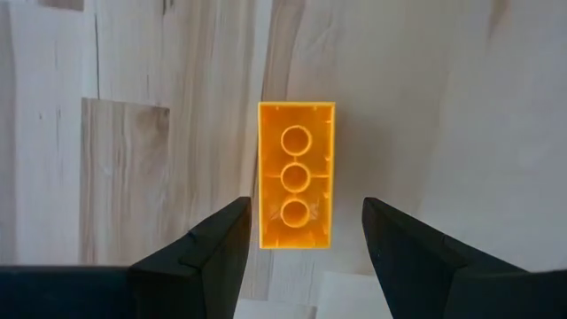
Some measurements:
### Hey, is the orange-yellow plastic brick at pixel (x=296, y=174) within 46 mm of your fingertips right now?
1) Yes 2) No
1

